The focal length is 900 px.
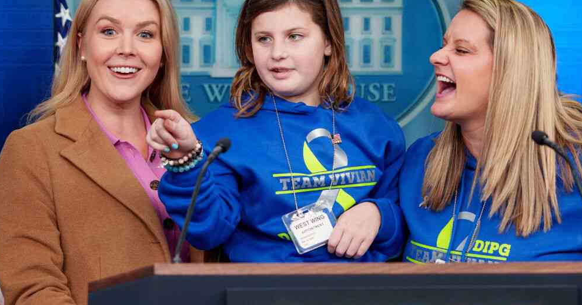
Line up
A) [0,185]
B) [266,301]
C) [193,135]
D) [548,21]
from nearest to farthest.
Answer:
[266,301], [193,135], [0,185], [548,21]

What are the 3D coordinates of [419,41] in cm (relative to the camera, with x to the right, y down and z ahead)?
(59, -51, 410)

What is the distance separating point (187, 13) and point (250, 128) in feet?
4.22

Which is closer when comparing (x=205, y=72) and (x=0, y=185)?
(x=0, y=185)

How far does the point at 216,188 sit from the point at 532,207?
0.93 metres

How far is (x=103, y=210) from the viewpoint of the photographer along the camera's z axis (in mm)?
2860

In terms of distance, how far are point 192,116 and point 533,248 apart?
1321 millimetres

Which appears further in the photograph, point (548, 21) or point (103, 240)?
point (548, 21)

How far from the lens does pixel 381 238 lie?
2.87m

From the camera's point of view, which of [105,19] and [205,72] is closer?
[105,19]

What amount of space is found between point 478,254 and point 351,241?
15.0 inches

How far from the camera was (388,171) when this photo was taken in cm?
304

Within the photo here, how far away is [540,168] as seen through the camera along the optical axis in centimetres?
267

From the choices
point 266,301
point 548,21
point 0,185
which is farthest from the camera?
point 548,21

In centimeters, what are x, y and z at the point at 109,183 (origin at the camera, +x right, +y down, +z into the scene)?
(-58, 10, 286)

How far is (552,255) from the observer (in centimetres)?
260

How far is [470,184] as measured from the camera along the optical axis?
9.39ft

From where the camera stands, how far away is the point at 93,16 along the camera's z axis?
3.04 meters

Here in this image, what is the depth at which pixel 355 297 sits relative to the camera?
6.10 ft

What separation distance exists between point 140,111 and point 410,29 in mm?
1465

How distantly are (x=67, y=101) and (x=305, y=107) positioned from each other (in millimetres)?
808

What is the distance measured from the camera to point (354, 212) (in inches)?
111

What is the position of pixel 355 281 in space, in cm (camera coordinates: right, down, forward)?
(13, 27, 187)
